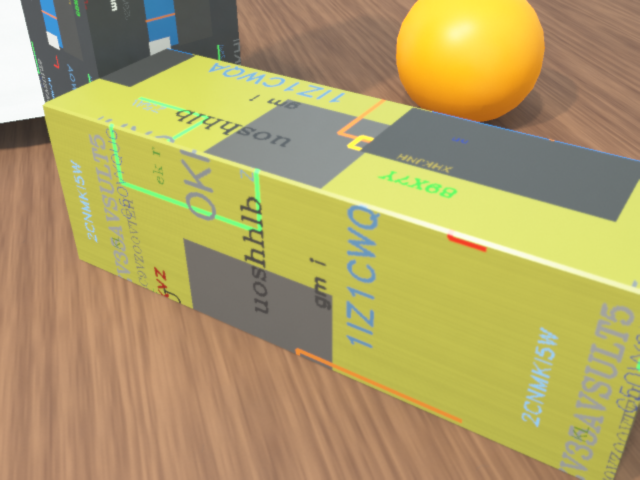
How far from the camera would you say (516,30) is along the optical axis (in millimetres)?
354

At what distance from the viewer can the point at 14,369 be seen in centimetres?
24.7

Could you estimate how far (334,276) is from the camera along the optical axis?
0.222 meters

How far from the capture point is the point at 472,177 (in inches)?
8.38

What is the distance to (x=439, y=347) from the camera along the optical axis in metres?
0.212

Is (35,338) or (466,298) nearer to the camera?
(466,298)

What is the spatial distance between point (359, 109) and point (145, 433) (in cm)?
12.6

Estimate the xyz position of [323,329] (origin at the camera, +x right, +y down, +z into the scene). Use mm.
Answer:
(1, 29, 237)

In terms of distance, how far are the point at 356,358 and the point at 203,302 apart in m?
0.064

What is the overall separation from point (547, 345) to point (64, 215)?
0.730 ft

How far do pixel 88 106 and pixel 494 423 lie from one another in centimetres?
17.1

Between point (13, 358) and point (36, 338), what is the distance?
11mm

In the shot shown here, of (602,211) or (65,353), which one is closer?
(602,211)

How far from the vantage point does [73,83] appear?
32.2cm

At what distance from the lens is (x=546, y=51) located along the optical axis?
0.486 meters

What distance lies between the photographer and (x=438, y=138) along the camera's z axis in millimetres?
233

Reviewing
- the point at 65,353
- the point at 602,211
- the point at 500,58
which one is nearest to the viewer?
the point at 602,211

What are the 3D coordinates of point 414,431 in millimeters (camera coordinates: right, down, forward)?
(29, 58, 223)

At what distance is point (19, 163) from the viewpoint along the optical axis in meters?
0.367

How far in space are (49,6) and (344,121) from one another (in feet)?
0.491

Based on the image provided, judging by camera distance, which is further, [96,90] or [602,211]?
[96,90]

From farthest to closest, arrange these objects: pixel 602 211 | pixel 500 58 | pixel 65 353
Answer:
pixel 500 58 → pixel 65 353 → pixel 602 211

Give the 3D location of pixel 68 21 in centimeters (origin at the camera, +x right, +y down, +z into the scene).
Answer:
(-10.3, -8.9, 30.1)
